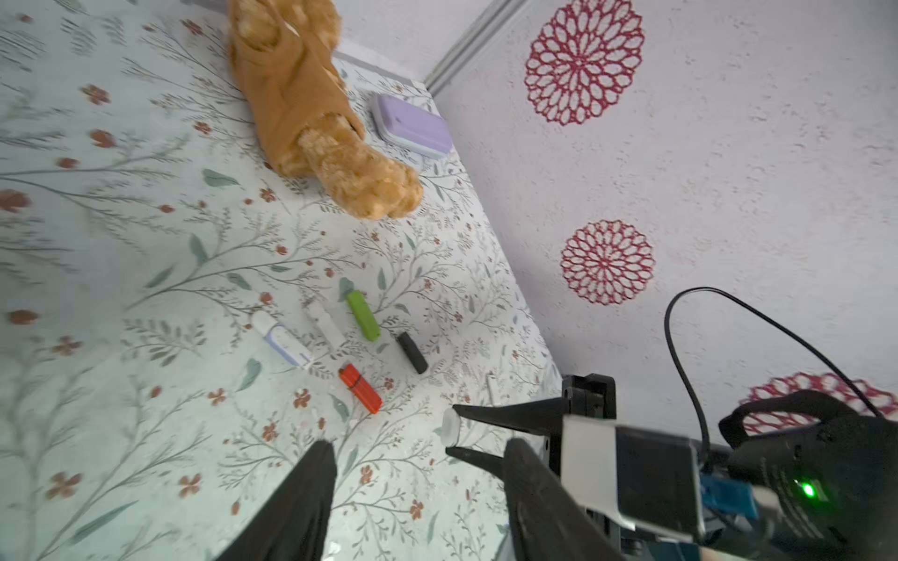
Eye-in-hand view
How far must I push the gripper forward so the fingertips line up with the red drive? About 19.0 cm.
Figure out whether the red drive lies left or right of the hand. Left.
